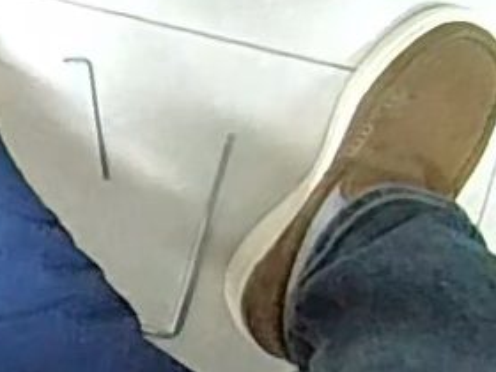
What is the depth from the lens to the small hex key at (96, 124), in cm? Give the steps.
Opposite edges: (68, 56), (109, 179)
Real size across the view ≈ 9.4 cm
Apparent size = √((109 − 68)² + (179 − 56)²) = 130 px
Focal length ≈ 1010 px
Depth = focal length × real size / apparent size = 1010 × 9.4 / 130 = 73.0 cm
